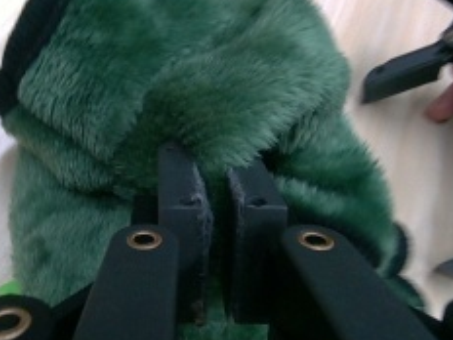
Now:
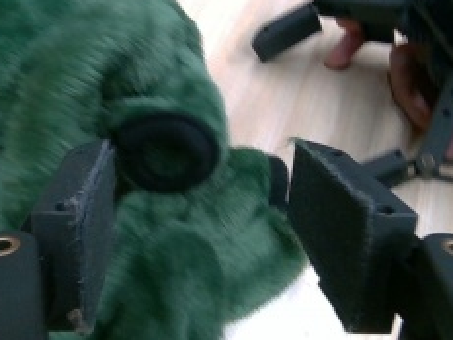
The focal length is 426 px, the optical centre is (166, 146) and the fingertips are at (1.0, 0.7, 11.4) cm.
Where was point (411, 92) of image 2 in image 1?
out of view
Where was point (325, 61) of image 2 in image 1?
[426, 110]
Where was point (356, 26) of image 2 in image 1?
out of view
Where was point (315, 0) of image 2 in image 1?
[445, 46]
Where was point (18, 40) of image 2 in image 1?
[140, 61]
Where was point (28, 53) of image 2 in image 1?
[160, 86]
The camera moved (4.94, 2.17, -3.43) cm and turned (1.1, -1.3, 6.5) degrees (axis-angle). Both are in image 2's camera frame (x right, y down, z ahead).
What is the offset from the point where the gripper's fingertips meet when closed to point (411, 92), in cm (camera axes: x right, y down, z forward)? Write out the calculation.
In image 1: out of view, so can't triangulate
Depth by eye: about 26.2 cm
Right of the camera: about 15.2 cm
Down from the camera: about -3.4 cm
Offset = (right, down, depth) - fingertips = (15.2, -3.4, 26.2) - (1.0, 0.7, 11.4) = (14.2, -4.1, 14.8) cm
Would the fingertips close on that exact spot? no
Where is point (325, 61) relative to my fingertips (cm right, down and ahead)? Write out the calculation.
In image 1: (426, 110)
Lens distortion: small
With the camera's turn undone = (426, 110) rotated by (-1.1, 1.3, -6.5) degrees = (433, 88)
Parallax in x = 433 - 325 = 108 px
Pixels from centre = 433 - 166 = 267 px
Depth = (focal length * move right - pixels from centre * move ahead) / parallax = (426 * 4.94 - 267 * (-3.43)) / 108 = (2104.44 - (-915.81)) / 108 = 3020.25 / 108 = 28.0 cm
Right of the camera = (x - centre x) * depth / focal length = (325 - 166) * 28.0 / 426 = 10.5 cm
Down from the camera = (y - centre y) * depth / focal length = (61 - 146) * 28.0 / 426 = -5.6 cm
Offset = (right, down, depth) - fingertips = (10.5, -5.6, 28.0) - (1.0, 0.7, 11.4) = (9.5, -6.3, 16.6) cm
Would the fingertips close on that exact spot? no
